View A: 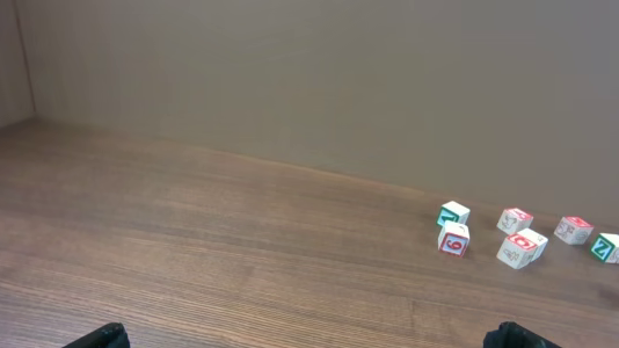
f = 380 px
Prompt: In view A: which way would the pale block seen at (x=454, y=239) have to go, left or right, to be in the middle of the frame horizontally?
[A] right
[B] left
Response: B

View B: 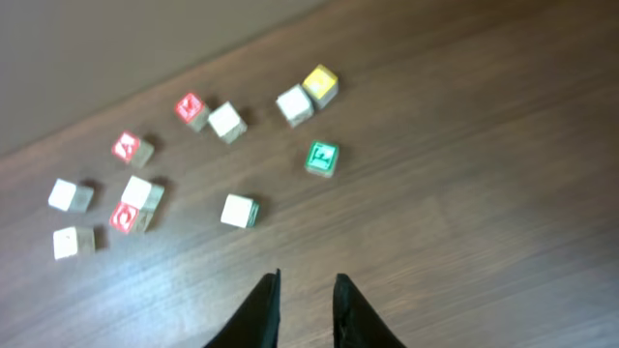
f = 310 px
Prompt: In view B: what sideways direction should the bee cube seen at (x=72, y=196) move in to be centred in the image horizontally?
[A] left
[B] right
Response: B

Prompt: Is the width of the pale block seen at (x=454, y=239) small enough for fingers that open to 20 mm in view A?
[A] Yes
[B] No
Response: B

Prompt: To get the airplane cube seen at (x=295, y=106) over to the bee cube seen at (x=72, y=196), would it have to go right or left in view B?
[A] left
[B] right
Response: A

